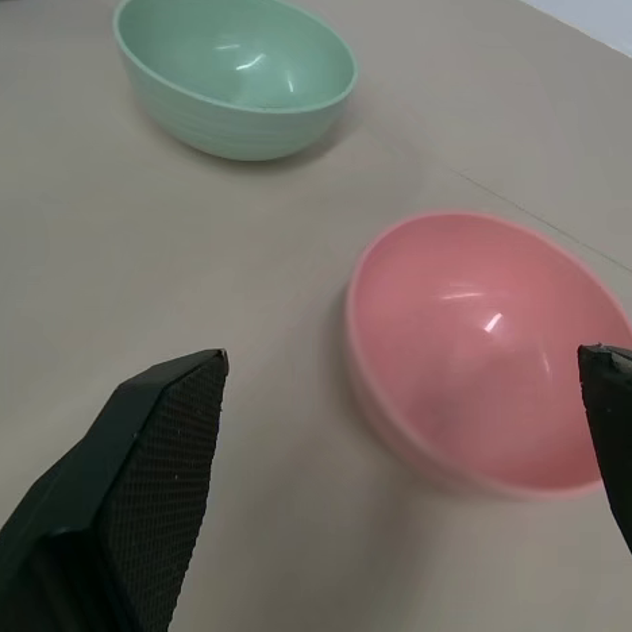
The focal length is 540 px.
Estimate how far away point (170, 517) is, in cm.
7.3
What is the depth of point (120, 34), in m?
0.269
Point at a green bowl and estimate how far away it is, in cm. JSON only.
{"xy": [232, 68], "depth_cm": 33.4}
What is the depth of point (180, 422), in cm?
7.8
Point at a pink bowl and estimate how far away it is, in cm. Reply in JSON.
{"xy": [469, 313], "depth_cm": 26.6}
